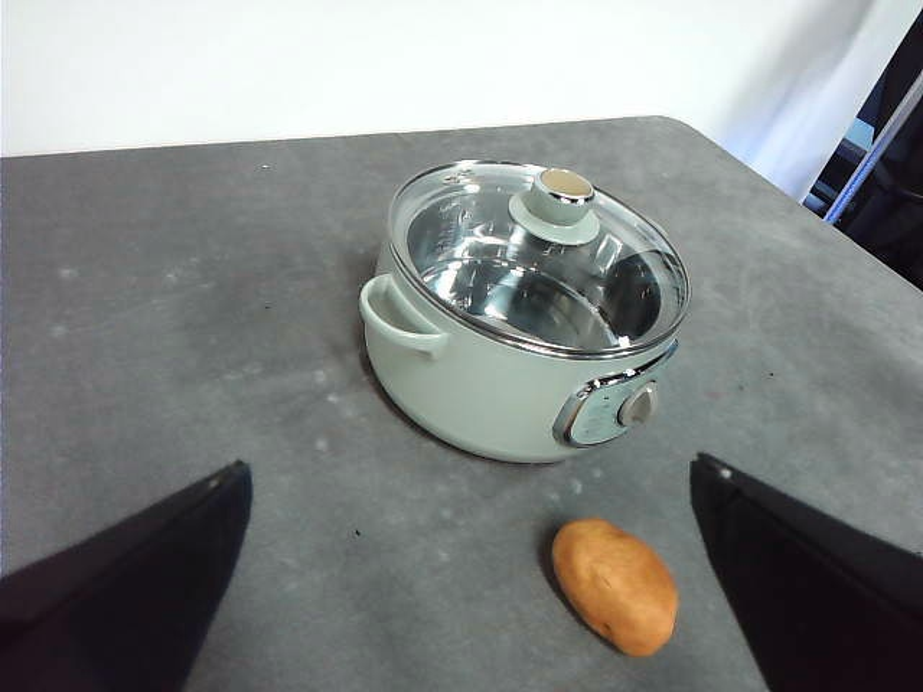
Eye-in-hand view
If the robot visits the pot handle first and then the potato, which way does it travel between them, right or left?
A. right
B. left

A. right

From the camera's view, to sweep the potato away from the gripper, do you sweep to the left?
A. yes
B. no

B. no

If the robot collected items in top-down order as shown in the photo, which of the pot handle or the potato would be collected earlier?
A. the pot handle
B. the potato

A. the pot handle

